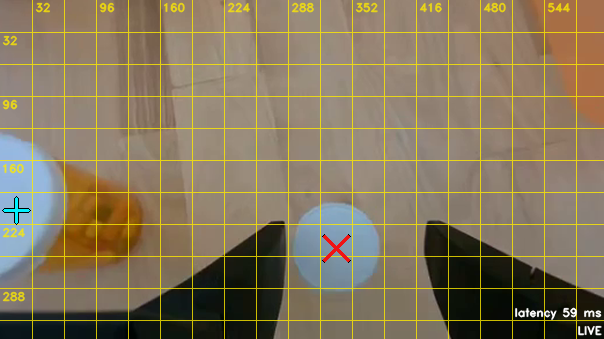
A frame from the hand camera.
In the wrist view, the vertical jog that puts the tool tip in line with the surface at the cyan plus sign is 0.7 cm up.
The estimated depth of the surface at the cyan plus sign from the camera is 10.8 cm.
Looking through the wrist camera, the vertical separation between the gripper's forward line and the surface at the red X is 0.5 cm down.
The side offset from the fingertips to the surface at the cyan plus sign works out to 9.8 cm to the left.
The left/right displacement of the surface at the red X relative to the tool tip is 0.5 cm to the left.
